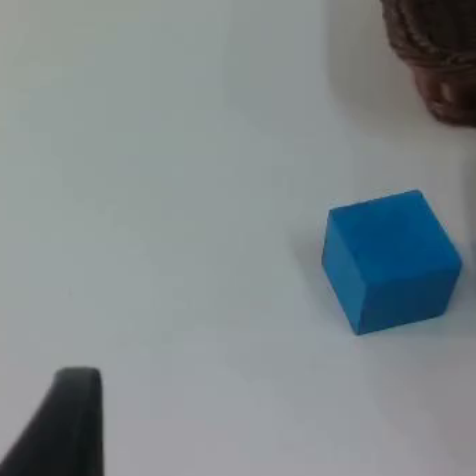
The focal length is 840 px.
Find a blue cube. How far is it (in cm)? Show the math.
Pixel: (391, 262)
Opposite edges: (376, 198), (406, 323)
Apparent size = sqrt((406 - 376)^2 + (323 - 198)^2) = 129 px
Real size: about 6.6 cm
Distance = focal length * real size / apparent size = 840 * 6.6 / 129 = 43.0 cm
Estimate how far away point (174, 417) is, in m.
0.423
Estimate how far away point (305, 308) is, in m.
0.457
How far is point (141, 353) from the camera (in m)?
0.448
